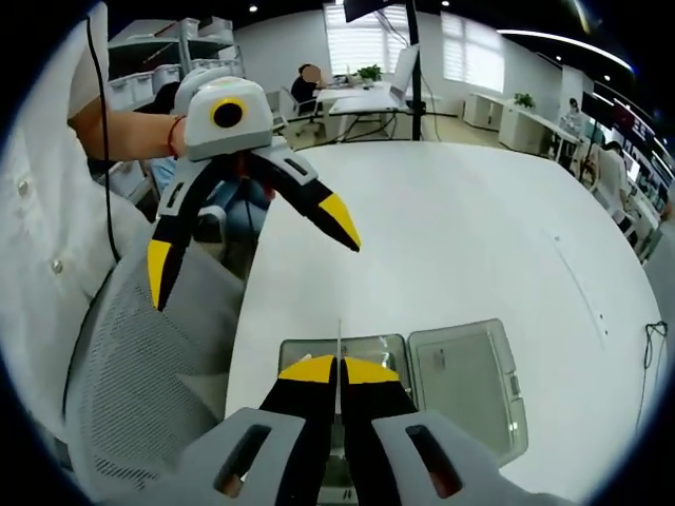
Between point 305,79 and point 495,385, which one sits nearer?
point 495,385

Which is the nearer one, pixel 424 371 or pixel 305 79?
pixel 424 371

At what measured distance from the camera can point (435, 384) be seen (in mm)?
168

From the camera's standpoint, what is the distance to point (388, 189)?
17.13 inches

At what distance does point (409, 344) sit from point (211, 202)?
96.3 cm

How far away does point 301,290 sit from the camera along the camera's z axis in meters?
0.291

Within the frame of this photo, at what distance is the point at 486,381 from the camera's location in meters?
0.160

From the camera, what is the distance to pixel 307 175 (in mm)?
180

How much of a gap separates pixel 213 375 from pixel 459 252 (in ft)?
1.265

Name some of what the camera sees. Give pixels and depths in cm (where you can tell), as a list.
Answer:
- box (368, 350): 20.2 cm
- divider (339, 339)

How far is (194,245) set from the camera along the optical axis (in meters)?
0.244

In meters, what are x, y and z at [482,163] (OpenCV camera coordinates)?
(0.425, -0.277, 0.513)

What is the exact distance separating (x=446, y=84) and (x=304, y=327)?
519.1 cm

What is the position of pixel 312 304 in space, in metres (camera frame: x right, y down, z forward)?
(-0.032, 0.058, 0.275)

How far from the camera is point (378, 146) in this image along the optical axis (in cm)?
61.2

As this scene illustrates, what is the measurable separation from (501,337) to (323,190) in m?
0.234

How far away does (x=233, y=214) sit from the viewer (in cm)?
87.7

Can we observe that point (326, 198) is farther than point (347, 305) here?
No
